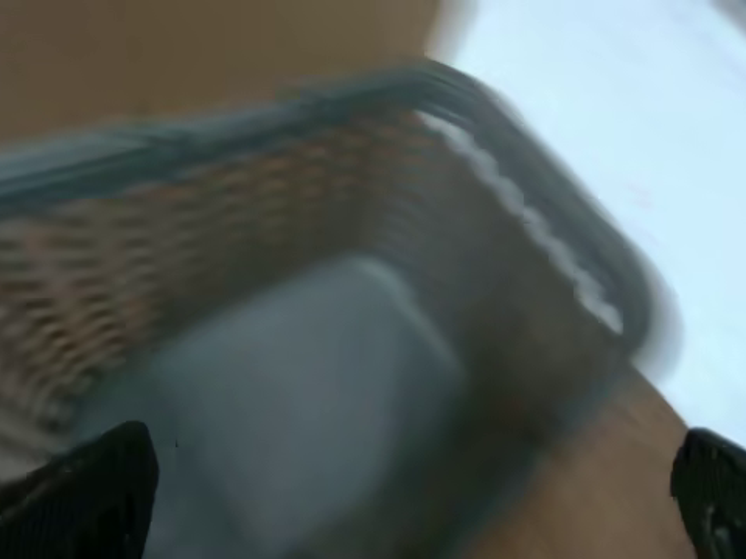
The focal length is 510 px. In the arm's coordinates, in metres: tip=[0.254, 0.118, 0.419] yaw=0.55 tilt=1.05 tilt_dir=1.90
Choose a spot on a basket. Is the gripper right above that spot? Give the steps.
Basket: pixel (111, 233)
Where the gripper would land: below the picture
Error right in the picture ≈ -0.142 m
Error up in the picture ≈ 0.190 m
Picture right, in the arm's axes = (cos(yaw), sin(yaw)) = (cos(0.55), sin(0.55)) = (0.853, 0.523)
Picture up, in the arm's axes = (-sin(yaw), cos(yaw)) = (-0.523, 0.853)
Move = error right * picture right + error up * picture up = -0.142 * (0.853, 0.523) + 0.190 * (-0.523, 0.853) = (-0.220, 0.088) m
New position = tip + move = (0.254, 0.118) + (-0.220, 0.088) = (0.034, 0.206) m
Length of the move = sqrt((-0.220)^2 + 0.088^2) = 0.237 m
Lined up (within 0.02 m)? 0.237 >= 0.02, so no
